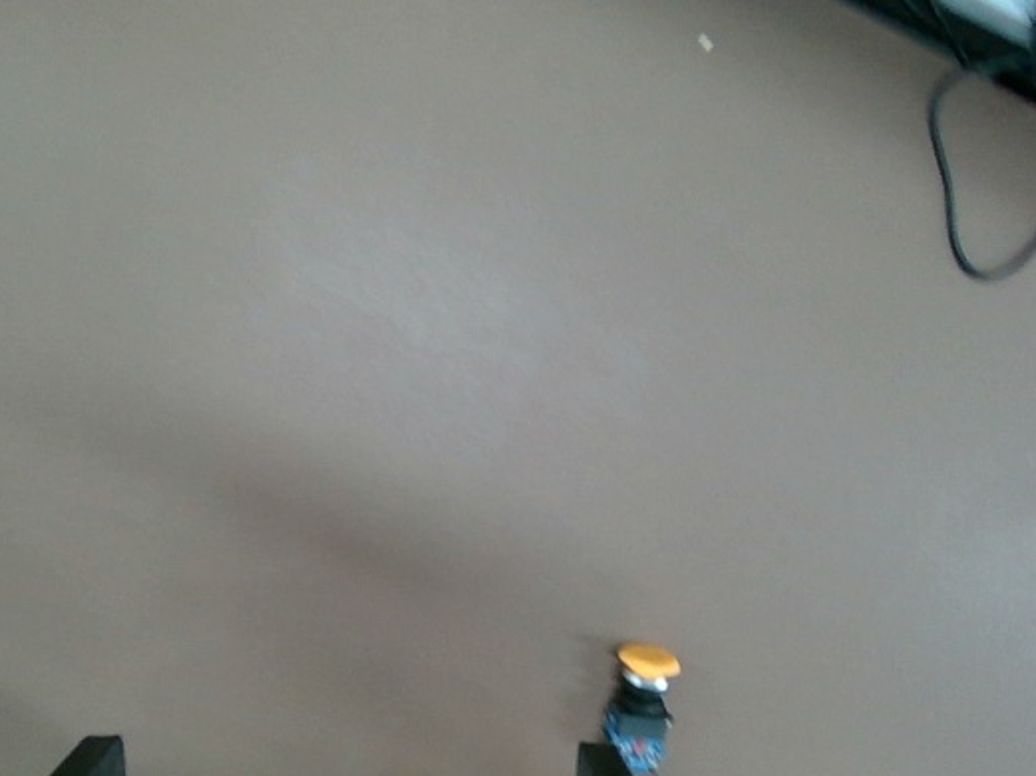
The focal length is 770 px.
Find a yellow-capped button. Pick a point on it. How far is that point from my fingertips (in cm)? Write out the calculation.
Where the fingertips would meet: pixel (357, 761), depth ≈ 16.4 cm
Yellow-capped button: pixel (649, 661), depth ≈ 50.6 cm
Ahead = object depth − fingertip depth = 50.6 − 16.4 = 34.2 cm
Right of the fingertips ≈ 16.9 cm
Down from the fingertips ≈ 5.9 cm
Distance = √(ahead² + right² + down²) = √(34.2² + 16.9² + 5.9²) = 38.6 cm
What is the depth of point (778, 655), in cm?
53.3
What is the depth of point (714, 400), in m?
0.508
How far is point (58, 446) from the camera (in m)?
0.502
